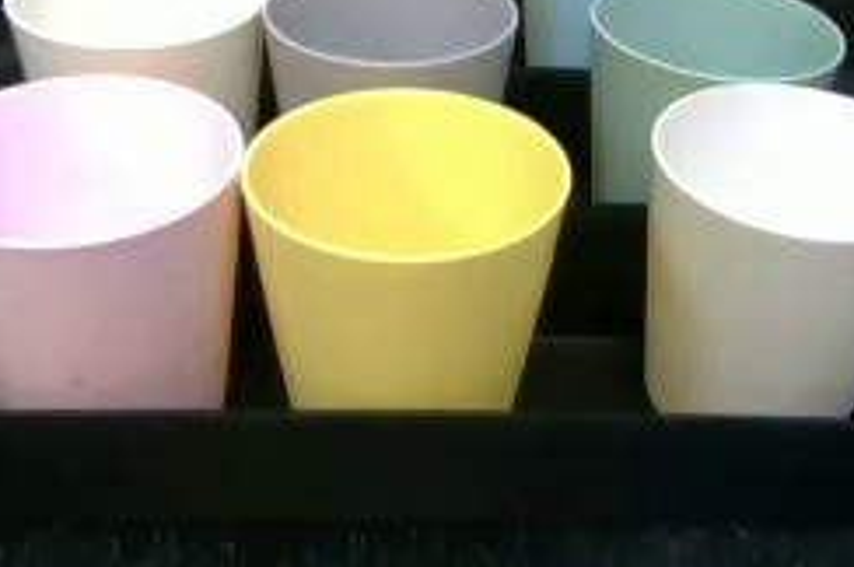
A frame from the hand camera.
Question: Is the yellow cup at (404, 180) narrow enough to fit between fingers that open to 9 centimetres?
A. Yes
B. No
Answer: A

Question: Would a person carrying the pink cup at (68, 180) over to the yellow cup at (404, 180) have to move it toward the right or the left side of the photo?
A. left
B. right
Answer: B

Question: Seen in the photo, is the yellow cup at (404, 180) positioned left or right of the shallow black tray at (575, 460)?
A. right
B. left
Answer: B

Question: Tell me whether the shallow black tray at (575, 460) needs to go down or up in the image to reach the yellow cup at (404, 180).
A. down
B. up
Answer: B

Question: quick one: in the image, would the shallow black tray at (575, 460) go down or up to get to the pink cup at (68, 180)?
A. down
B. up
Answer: B

